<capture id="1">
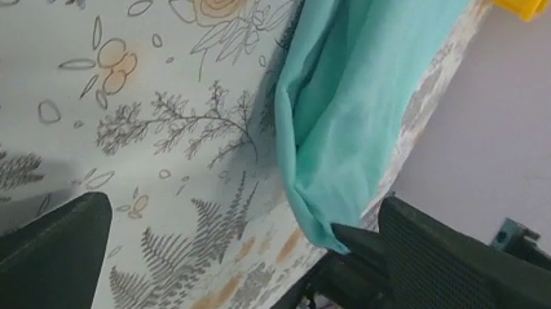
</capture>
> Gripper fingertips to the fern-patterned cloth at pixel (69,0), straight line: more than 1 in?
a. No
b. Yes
b. Yes
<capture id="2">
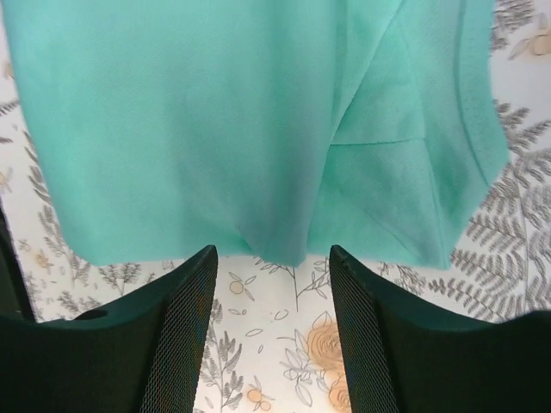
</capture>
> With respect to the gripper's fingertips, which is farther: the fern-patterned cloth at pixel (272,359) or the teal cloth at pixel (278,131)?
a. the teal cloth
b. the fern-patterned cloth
b. the fern-patterned cloth
